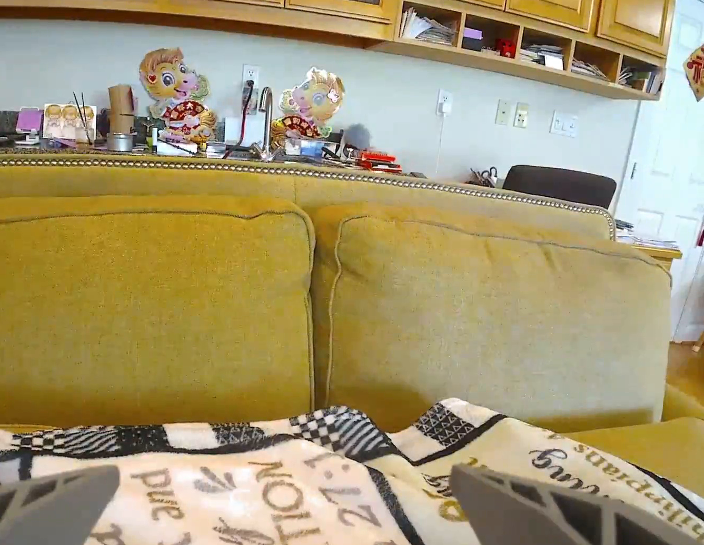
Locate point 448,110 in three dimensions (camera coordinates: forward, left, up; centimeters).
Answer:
(246.0, -45.6, 75.1)

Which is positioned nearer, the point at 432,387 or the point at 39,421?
the point at 39,421

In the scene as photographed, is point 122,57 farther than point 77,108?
Yes

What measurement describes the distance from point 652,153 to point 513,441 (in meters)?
2.864

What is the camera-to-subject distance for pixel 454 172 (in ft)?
8.341

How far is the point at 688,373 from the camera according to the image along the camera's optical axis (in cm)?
284.3

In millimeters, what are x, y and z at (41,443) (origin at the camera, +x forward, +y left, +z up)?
(386, 262, -143)

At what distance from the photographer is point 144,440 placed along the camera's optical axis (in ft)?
1.408

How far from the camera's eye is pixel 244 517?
1.209 ft

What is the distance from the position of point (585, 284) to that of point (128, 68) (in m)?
1.903

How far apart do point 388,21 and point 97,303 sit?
178.6cm

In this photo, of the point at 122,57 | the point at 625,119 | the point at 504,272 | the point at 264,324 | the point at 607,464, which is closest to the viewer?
the point at 607,464

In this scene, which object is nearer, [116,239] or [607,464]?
[607,464]

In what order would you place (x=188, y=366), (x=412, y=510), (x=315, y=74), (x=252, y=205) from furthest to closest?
(x=315, y=74) → (x=252, y=205) → (x=188, y=366) → (x=412, y=510)

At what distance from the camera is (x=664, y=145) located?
2.856 metres

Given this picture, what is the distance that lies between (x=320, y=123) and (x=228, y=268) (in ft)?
5.879

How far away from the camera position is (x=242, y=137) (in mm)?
2121

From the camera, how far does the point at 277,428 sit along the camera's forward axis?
19.39 inches

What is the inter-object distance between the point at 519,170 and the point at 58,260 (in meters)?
1.523

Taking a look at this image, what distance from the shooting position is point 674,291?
3.176 metres

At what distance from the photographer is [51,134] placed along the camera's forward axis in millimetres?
1612

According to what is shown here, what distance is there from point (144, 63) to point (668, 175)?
9.111 feet

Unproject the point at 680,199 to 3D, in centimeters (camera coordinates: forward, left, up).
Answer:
(299.1, -191.0, 44.4)
